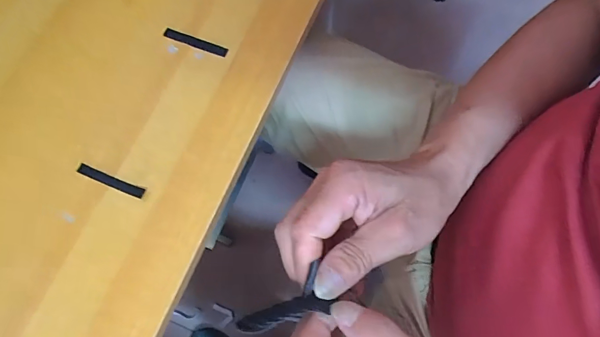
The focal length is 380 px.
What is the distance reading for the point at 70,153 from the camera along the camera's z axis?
1.126 feet

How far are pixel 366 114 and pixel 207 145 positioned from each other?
0.581ft

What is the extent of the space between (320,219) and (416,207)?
0.060m

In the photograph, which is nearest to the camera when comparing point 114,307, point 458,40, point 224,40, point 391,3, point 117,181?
point 114,307

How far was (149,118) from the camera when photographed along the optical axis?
352 mm

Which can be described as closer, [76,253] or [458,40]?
[76,253]

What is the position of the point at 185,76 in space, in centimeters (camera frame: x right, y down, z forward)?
(-10.9, -8.8, 36.6)

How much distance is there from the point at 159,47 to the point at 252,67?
3.82 inches

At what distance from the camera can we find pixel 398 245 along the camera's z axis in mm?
226

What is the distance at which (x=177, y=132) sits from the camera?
1.127 ft

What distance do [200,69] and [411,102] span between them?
217 mm

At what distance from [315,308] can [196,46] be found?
27.9cm

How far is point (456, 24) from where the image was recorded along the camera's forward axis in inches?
47.71

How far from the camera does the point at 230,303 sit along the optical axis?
774 mm

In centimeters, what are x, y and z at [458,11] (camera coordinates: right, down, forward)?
(48.3, -48.0, 117.5)

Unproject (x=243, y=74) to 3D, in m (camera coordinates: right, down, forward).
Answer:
(-0.053, -0.090, 0.364)

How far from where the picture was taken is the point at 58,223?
0.321m

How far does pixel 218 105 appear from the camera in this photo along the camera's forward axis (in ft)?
1.157

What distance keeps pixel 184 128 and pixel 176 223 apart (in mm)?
85

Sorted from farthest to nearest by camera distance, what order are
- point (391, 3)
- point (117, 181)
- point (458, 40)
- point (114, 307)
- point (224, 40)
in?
point (458, 40), point (391, 3), point (224, 40), point (117, 181), point (114, 307)

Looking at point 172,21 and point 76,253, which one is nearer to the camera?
point 76,253

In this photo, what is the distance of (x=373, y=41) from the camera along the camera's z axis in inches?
48.51

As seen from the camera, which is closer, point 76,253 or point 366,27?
point 76,253
